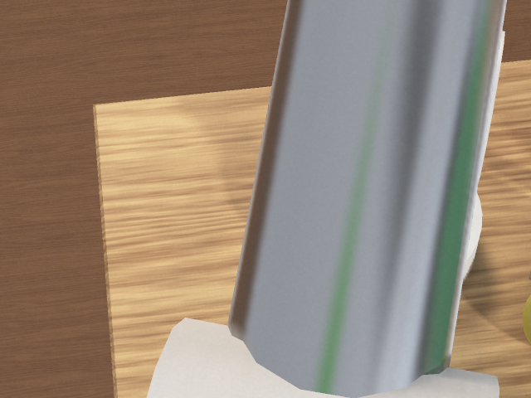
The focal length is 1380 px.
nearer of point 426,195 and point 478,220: Point 426,195.
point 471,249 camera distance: 29.3 inches.
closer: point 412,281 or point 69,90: Point 412,281.
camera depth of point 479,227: 29.6 inches.
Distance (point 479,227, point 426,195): 16.1 inches.
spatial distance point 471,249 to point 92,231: 48.0 inches.
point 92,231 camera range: 75.2 inches.
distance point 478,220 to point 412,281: 16.3 inches.
